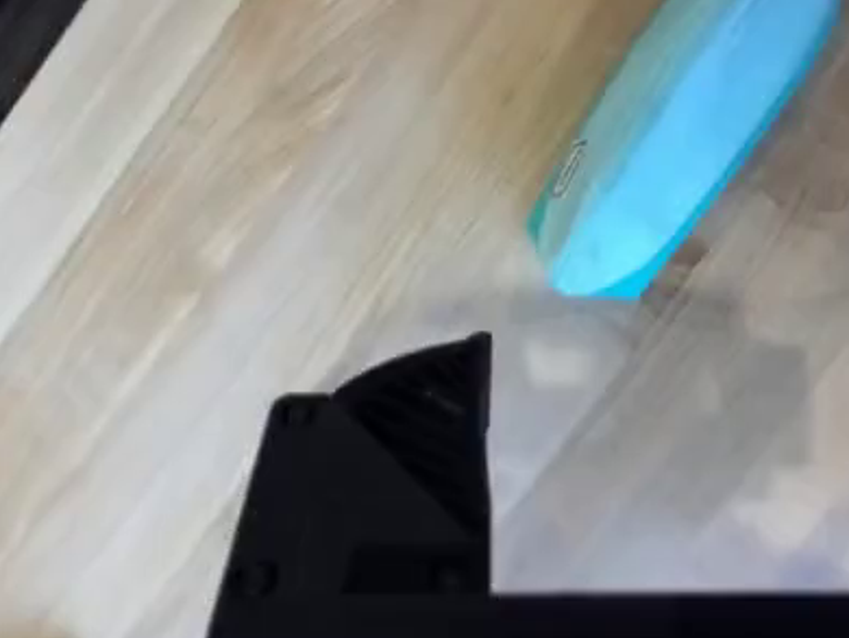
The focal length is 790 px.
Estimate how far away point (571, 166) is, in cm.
40.8
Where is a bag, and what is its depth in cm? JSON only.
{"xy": [697, 107], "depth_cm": 37.4}
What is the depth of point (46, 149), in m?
0.507
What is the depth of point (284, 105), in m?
0.487
